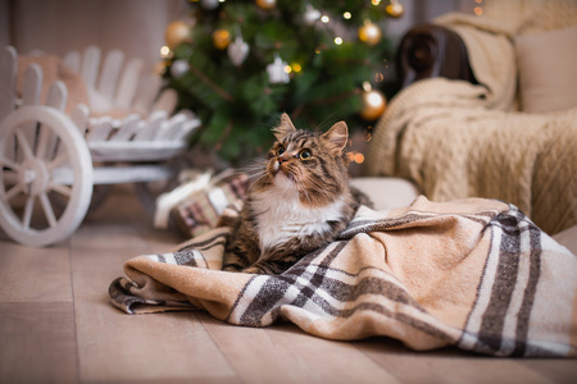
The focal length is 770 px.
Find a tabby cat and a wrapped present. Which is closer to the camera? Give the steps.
Tabby cat: at (294, 201), depth ≈ 129.0 cm
Wrapped present: at (200, 201), depth ≈ 173.3 cm
Compare the depths: 129.0 < 173.3
Closer to the camera: tabby cat
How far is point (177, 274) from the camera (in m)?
1.204
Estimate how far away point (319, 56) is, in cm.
187.0
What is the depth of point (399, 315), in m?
1.091
